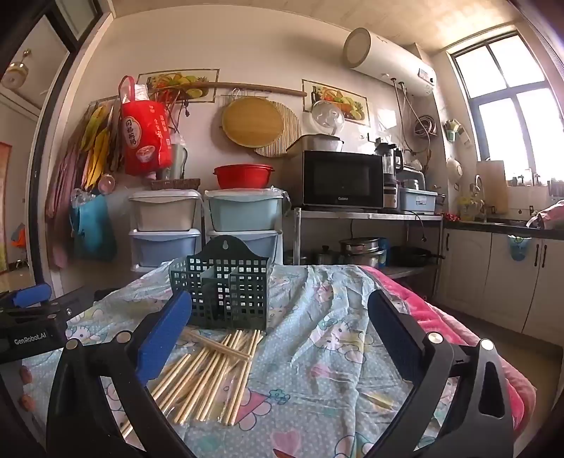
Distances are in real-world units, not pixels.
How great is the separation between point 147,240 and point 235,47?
143.9 cm

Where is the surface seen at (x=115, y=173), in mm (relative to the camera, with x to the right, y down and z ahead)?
(-976, -348, 978)

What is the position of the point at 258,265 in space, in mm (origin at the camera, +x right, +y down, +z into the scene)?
(-40, 63, 406)

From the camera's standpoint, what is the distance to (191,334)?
30.4 cm

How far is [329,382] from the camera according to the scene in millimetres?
214

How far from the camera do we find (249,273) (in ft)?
1.12

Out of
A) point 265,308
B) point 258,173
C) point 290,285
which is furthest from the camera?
point 258,173

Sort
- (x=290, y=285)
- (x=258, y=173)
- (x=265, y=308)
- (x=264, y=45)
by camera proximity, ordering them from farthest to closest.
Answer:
(x=264, y=45)
(x=258, y=173)
(x=290, y=285)
(x=265, y=308)

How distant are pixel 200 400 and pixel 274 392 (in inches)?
3.36

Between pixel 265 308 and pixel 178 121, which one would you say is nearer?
pixel 265 308

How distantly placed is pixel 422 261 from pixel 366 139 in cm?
100.0

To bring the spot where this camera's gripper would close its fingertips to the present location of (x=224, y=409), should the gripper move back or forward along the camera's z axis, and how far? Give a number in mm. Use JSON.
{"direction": "forward", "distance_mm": 34}

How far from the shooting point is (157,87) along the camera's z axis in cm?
101.8

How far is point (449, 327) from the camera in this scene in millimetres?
286

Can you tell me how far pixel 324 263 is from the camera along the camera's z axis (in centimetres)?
124.7

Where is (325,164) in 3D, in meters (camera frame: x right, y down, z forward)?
(0.211, -0.309, 0.951)

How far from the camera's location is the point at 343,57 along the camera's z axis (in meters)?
1.37

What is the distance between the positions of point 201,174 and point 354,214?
86.6 centimetres

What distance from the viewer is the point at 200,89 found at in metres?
1.10

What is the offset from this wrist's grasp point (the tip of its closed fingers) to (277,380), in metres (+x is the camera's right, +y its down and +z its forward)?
(-0.004, 0.148, 0.094)

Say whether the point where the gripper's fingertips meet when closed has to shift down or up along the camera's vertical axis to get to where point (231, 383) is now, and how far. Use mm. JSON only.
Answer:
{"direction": "down", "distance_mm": 147}

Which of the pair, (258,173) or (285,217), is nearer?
(258,173)

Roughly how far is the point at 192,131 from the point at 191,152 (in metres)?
0.14

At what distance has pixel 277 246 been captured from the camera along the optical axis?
0.99 metres

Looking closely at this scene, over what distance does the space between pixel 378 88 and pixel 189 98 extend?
5.160ft

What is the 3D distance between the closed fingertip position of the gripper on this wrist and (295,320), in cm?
28.7

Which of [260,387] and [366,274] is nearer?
[260,387]
